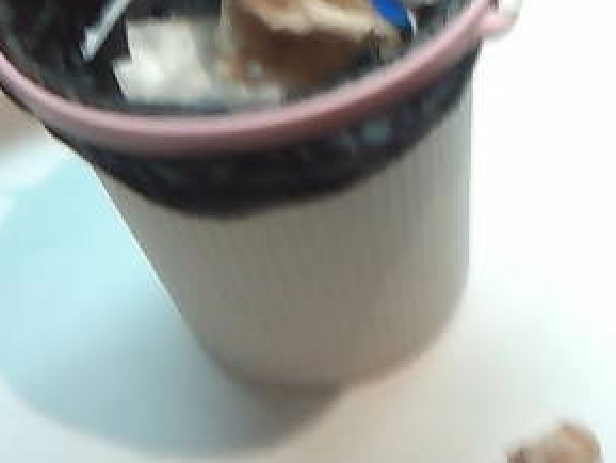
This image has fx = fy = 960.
what depth is the surface at (489, 1) at
Reply in plain English.
Close to 40.9 cm.
Relative to the surface at (388, 135), how far back does the surface at (602, 267) sit? Reply in plain English.
Approximately 22.5 cm.
The surface at (412, 50) is how far from the camera? Reply in plain English.
39.4 cm.
Measure how far the surface at (233, 212) and the surface at (489, 1) are from each other. Reply in plain English.
roughly 14.6 cm
What's the range from the camera to the surface at (484, 1)? Reply in plain English.
The depth is 40.7 cm.
What depth would a depth sensor at the camera report for the surface at (233, 212)? Reply in plain English.
Its depth is about 43.5 cm.
Estimate how far from the lens the surface at (367, 77) is. Reply in plain English.
38.8 cm from the camera.
How long would a straight line from the surface at (388, 135) to the surface at (484, 1) be? Reply in plain English.
Roughly 7.7 cm in a straight line.
